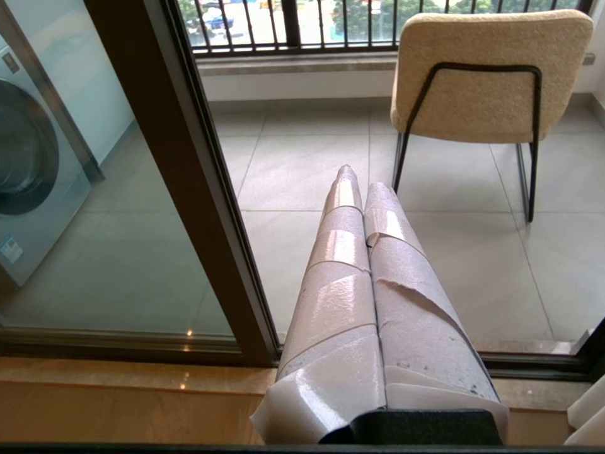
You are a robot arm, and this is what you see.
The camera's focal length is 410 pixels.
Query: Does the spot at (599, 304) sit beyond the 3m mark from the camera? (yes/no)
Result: no
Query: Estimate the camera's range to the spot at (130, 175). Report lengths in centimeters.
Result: 78.2cm
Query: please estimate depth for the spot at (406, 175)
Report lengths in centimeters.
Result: 186.9cm
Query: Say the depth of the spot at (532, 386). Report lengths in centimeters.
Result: 111.0cm
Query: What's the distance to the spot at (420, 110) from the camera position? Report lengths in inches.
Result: 55.4in
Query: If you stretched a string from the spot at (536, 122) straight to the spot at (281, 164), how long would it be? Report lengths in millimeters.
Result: 1124mm
